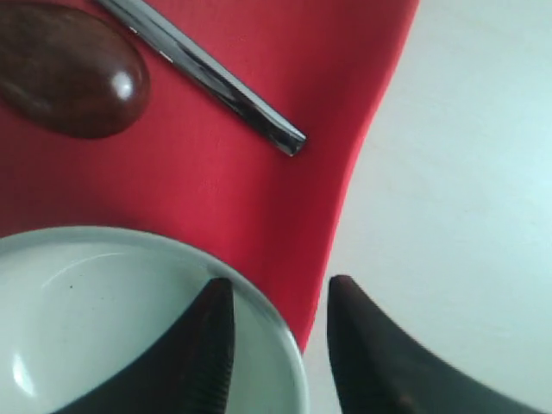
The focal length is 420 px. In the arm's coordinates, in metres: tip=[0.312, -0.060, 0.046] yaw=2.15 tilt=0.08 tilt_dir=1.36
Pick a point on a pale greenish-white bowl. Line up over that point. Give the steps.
Pale greenish-white bowl: at (103, 328)
Where the gripper would land: (269, 220)
Offset right in the picture ≈ -0.064 m
Offset up in the picture ≈ -0.038 m
Picture right, in the arm's axes = (cos(yaw), sin(yaw)) = (cos(2.15), sin(2.15)) = (-0.547, 0.837)
Picture up, in the arm's axes = (-sin(yaw), cos(yaw)) = (-0.837, -0.547)
Move = offset right * picture right + offset up * picture up = -0.064 * (-0.547, 0.837) + (-0.038) * (-0.837, -0.547) = (0.067, -0.033) m
Goal = tip + move = (0.312, -0.060) + (0.067, -0.033) = (0.379, -0.093) m
Length of the move = sqrt(0.067^2 + (-0.033)^2) = 0.075 m
Lined up before the move (within 0.02 m)? 0.075 >= 0.02, so no
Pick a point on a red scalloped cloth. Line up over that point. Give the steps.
Red scalloped cloth: at (216, 191)
Where the gripper would land: (269, 220)
Offset right in the picture ≈ -0.021 m
Offset up in the picture ≈ 0.012 m
Picture right, in the arm's axes = (cos(yaw), sin(yaw)) = (cos(2.15), sin(2.15)) = (-0.547, 0.837)
Picture up, in the arm's axes = (-sin(yaw), cos(yaw)) = (-0.837, -0.547)
Move = offset right * picture right + offset up * picture up = -0.021 * (-0.547, 0.837) + 0.012 * (-0.837, -0.547) = (0.001, -0.024) m
Goal = tip + move = (0.312, -0.060) + (0.001, -0.024) = (0.313, -0.084) m
Length of the move = sqrt(0.001^2 + (-0.024)^2) = 0.024 m
Lined up before the move (within 0.02 m)? 0.024 >= 0.02, so no
